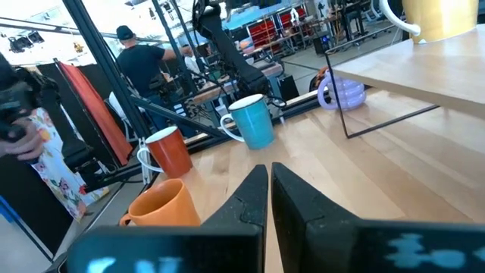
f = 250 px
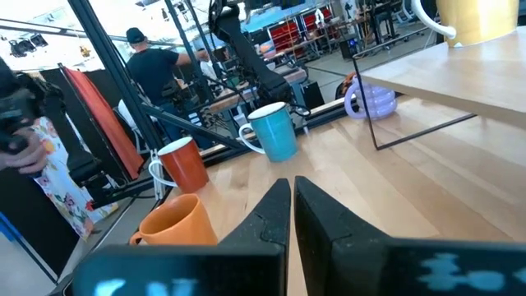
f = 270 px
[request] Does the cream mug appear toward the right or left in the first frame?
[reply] Right
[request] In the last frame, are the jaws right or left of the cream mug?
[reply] Left
